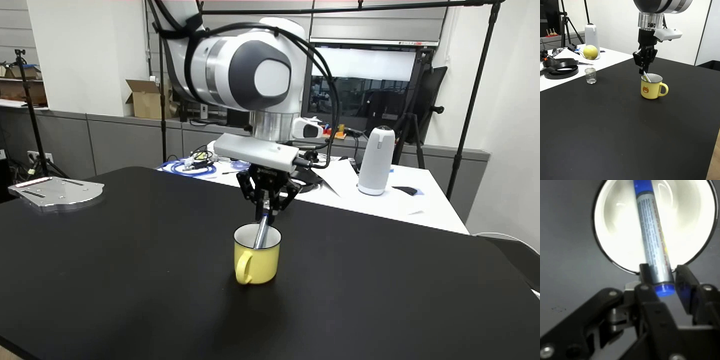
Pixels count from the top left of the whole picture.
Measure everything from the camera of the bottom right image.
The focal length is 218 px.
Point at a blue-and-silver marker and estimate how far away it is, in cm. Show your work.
Position in the image: (652, 226)
Endpoints: (641, 233), (661, 229)
Apparent size = sqrt((661 - 641)^2 + (233 - 229)^2) = 20 px
Physical size: about 1.7 cm
Depth = focal length * physical size / apparent size = 218 * 1.7 / 20 = 18.5 cm
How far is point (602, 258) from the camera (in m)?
0.275
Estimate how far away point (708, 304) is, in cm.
10.4
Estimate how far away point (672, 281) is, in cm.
17.0
